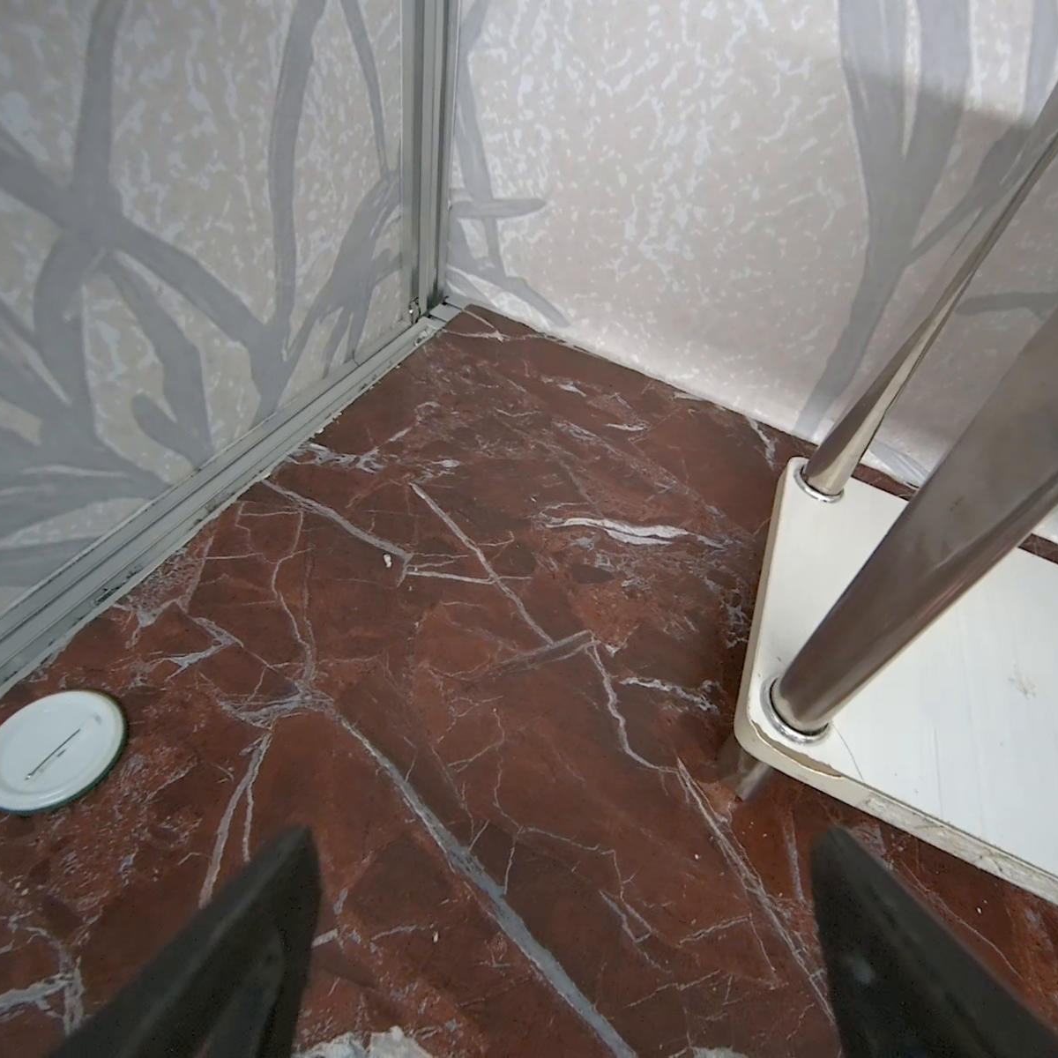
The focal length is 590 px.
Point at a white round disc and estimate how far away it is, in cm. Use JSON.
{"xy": [53, 747], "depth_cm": 24.1}
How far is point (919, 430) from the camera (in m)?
0.520
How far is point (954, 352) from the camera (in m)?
0.476
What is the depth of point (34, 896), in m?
0.214
